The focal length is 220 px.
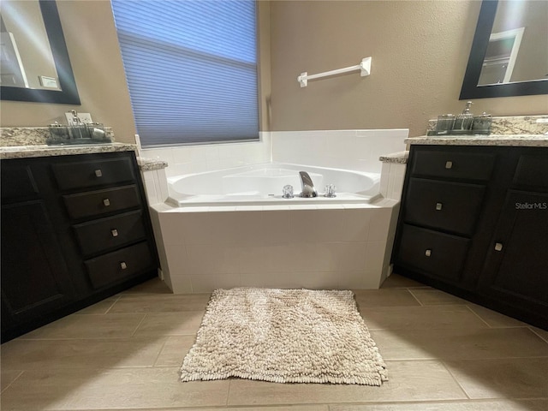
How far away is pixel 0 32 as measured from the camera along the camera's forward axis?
114 centimetres

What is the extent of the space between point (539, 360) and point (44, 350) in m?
2.10

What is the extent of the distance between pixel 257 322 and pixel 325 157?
5.10 feet

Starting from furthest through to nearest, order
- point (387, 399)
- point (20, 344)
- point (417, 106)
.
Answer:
1. point (417, 106)
2. point (20, 344)
3. point (387, 399)

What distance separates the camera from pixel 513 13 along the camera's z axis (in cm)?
121

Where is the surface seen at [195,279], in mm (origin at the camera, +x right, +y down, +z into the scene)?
(-454, 429, 1295)

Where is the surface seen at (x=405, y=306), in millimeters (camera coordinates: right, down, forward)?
(706, 540, 1200)

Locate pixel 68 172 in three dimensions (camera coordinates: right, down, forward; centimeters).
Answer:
(-95, -15, 103)

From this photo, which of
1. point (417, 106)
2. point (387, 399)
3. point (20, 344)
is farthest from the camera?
point (417, 106)

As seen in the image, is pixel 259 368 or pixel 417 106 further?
pixel 417 106

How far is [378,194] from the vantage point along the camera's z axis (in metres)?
1.32

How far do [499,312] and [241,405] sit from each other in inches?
51.7

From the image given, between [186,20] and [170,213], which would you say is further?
[186,20]

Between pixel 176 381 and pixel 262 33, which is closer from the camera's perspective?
pixel 176 381

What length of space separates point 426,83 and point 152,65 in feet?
6.55

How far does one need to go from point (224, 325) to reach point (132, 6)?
7.12ft

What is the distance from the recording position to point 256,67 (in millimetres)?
2293

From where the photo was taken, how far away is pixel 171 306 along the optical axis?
1.23 metres

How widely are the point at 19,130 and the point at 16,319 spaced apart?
0.97 meters

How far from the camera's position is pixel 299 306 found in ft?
3.88

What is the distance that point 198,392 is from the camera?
0.81 metres

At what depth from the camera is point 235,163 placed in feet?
7.44

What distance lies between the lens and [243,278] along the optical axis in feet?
4.30
